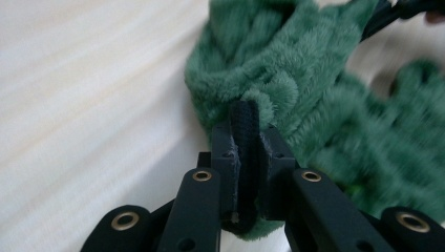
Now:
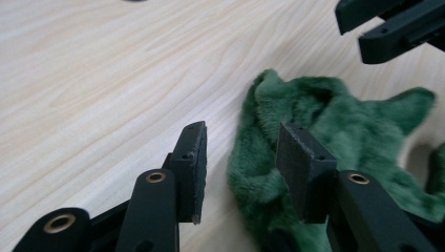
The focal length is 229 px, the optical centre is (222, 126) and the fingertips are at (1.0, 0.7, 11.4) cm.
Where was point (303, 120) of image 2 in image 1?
[261, 35]
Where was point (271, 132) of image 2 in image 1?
[227, 50]
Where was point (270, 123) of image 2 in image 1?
[228, 42]
